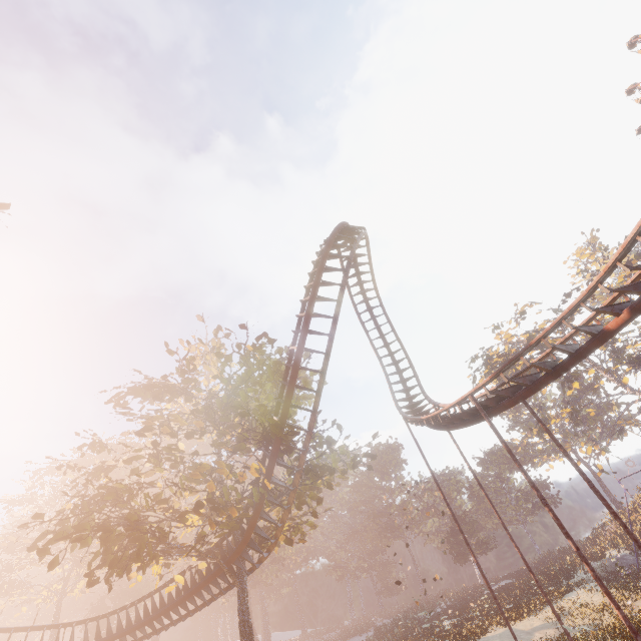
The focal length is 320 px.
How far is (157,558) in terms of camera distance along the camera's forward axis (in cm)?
1384

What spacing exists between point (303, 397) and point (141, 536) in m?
11.0

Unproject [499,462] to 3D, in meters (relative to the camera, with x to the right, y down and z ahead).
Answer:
(35.30, 27.98, 63.28)

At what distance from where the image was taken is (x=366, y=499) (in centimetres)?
6894

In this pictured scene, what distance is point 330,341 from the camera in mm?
15594

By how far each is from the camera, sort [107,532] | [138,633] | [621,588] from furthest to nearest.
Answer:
[138,633] → [621,588] → [107,532]

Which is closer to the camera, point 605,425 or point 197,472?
point 197,472

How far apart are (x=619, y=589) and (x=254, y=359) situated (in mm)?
27018

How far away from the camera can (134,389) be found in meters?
17.4

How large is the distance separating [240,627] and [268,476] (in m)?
7.08

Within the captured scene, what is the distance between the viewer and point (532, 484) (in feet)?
34.8

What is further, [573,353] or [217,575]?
[217,575]

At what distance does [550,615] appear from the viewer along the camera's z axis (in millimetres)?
21094

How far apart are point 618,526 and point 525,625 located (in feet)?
103

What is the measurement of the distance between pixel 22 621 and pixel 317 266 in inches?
3181

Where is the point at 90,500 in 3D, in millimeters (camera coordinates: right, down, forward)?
(-10679, 8353, 14891)

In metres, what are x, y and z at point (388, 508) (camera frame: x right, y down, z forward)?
(12.04, 33.45, 57.09)

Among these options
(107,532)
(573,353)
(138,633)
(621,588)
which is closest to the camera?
(573,353)

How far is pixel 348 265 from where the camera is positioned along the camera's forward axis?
16969 millimetres

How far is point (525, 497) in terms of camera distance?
6134cm

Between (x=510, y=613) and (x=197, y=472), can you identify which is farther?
(x=510, y=613)

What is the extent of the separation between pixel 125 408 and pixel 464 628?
30.8 m

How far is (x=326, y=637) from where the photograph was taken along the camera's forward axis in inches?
2479
